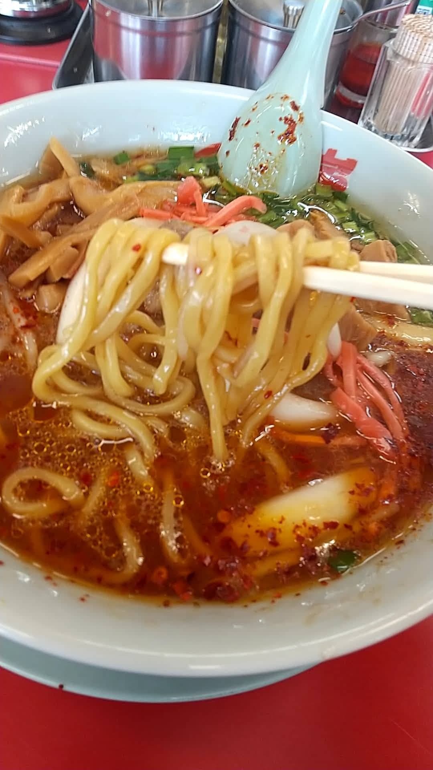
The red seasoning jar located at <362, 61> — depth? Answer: The red seasoning jar located at <362, 61> appears at a camera distance of 0.571 meters.
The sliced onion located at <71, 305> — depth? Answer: The sliced onion located at <71, 305> appears at a camera distance of 0.360 meters.
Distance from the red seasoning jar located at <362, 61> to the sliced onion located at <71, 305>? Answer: In the real scene, the sliced onion located at <71, 305> and the red seasoning jar located at <362, 61> are separated by 0.355 meters, point to point.
